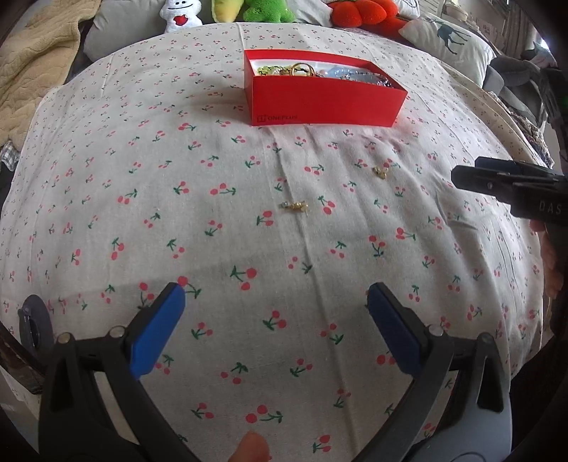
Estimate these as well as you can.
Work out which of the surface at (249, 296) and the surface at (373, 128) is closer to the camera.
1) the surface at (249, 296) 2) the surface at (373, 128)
1)

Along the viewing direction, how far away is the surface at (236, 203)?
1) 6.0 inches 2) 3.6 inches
1)

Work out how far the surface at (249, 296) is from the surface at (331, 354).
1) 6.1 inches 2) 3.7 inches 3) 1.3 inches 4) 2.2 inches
4)

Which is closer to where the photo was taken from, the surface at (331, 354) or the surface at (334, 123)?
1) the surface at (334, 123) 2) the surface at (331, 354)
2)

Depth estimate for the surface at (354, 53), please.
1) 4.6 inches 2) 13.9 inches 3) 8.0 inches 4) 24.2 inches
2)

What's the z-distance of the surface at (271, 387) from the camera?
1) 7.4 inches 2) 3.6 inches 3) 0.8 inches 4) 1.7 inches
2)

